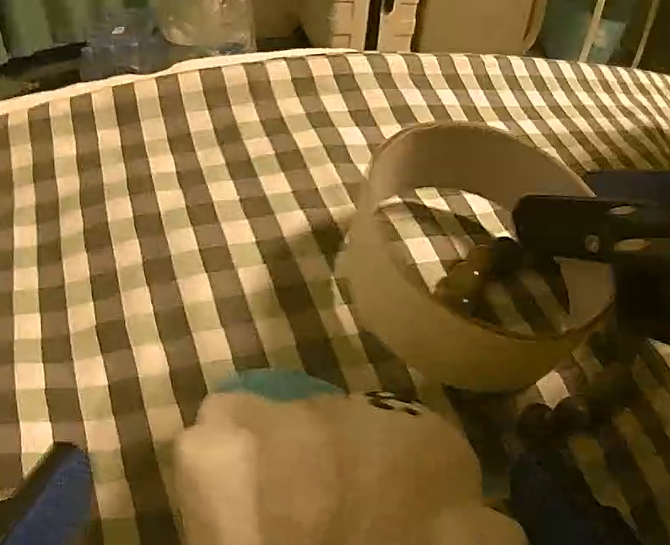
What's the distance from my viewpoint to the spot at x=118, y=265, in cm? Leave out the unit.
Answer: 15.8
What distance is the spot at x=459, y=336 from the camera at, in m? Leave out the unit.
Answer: 0.122
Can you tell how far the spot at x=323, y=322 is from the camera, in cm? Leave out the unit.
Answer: 15.3
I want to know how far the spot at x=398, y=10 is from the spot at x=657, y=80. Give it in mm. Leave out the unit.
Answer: 1242
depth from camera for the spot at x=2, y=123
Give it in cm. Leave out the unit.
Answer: 18.0
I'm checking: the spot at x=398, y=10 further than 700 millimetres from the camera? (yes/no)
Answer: yes
